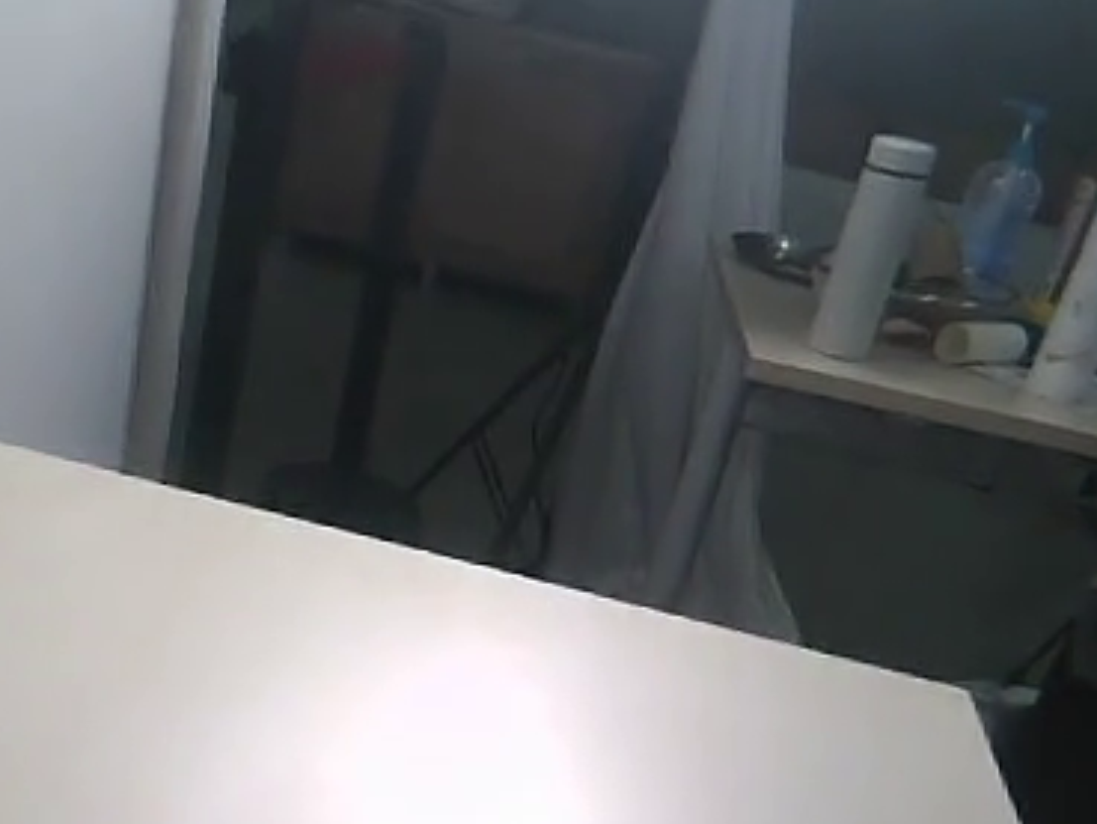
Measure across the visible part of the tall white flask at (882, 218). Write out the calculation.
Actual size ≈ 22.8 cm
Opposite edges: (837, 354), (909, 140)
Apparent size = √((909 − 837)² + (354 − 140)²) = 226 px
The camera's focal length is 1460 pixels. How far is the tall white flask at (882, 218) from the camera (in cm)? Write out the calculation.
Depth = focal length × actual size ÷ apparent size = 1460 × 22.8 ÷ 226 = 147.3 cm
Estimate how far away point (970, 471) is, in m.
1.597
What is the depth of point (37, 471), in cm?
89.5
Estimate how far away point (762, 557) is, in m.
2.343
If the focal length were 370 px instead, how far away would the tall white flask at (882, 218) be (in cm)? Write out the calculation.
Depth = focal length × actual size ÷ apparent size = 370 × 22.8 ÷ 226 = 37.3 cm
